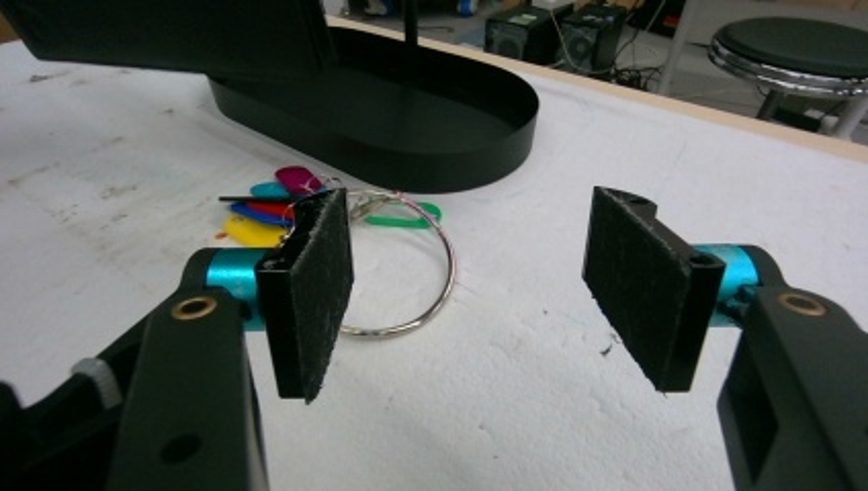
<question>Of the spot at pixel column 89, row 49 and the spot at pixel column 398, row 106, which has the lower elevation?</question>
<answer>The spot at pixel column 398, row 106</answer>
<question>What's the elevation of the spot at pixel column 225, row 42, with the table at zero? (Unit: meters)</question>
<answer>0.094 meters</answer>
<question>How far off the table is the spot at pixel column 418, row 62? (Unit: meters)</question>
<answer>0.020 meters</answer>
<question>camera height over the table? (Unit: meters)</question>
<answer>0.167 meters</answer>
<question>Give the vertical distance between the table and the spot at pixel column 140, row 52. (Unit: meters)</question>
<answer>0.087 meters</answer>
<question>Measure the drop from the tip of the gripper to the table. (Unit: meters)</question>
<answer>0.086 meters</answer>
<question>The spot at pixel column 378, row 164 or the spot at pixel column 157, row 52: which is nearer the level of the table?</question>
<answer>The spot at pixel column 378, row 164</answer>
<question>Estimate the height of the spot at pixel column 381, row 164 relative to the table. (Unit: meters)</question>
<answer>0.018 meters</answer>
